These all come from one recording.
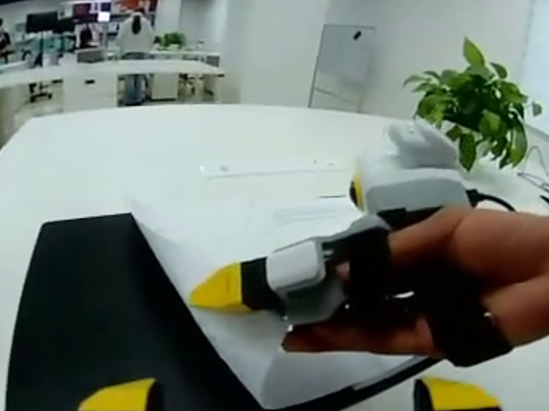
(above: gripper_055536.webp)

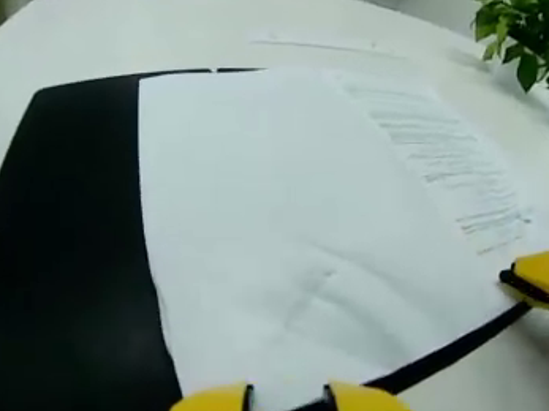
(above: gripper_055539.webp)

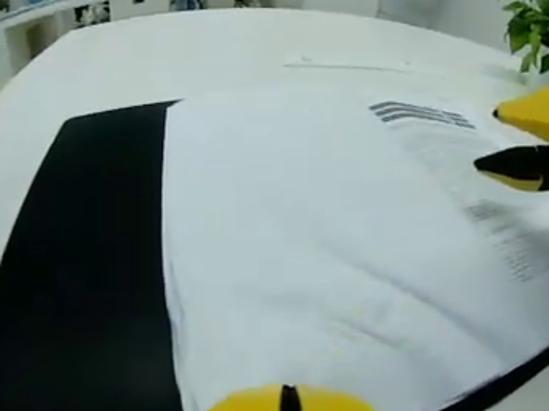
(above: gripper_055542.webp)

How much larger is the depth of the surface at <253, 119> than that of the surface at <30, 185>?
Approx. 0.072 m.

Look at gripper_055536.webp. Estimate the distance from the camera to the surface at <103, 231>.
Approx. 0.370 m.

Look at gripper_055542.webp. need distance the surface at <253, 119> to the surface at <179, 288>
Approx. 0.175 m.

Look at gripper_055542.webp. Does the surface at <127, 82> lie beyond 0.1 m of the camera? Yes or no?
Yes.

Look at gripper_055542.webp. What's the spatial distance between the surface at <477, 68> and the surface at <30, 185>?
Approx. 0.845 m.

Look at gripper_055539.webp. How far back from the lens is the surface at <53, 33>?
Approx. 0.380 m.

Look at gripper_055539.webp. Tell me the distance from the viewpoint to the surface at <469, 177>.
Approx. 0.257 m.

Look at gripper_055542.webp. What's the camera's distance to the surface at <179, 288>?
Approx. 0.149 m.

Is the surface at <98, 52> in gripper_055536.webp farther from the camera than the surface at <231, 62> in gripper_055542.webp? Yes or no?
Yes.

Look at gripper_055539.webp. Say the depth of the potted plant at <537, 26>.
Approx. 0.532 m.

